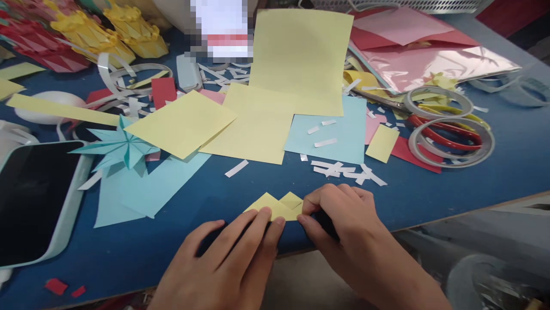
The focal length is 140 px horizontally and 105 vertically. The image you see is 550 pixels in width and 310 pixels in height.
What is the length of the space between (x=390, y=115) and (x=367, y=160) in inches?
4.47

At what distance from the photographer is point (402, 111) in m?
0.205

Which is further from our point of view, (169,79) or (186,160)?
(169,79)

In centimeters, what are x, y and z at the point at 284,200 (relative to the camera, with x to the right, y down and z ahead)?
(1.2, 6.6, 15.0)

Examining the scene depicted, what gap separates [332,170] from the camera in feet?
0.554

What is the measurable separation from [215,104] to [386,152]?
25.2cm

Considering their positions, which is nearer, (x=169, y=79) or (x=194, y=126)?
(x=194, y=126)

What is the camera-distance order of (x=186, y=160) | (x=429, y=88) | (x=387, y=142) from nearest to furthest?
(x=186, y=160), (x=387, y=142), (x=429, y=88)

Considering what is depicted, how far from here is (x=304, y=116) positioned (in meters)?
0.203

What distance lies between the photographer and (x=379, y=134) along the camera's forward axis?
19.3 centimetres

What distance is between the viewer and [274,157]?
0.173 meters

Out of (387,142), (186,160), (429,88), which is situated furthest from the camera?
(429,88)

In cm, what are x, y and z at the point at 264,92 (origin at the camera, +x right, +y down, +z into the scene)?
(-1.4, -12.9, 20.9)

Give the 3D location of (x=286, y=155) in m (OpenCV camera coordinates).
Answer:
(0.017, 0.000, 0.176)

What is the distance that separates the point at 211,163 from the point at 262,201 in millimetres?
85

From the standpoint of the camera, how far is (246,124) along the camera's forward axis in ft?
0.627

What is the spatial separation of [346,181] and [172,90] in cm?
29.9

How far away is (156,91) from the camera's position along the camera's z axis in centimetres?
19.8

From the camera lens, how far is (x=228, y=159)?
169 mm

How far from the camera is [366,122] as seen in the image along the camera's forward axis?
0.201 meters

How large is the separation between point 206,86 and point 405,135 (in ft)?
1.058

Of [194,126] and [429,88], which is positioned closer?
[194,126]

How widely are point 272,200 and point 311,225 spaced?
0.049 metres
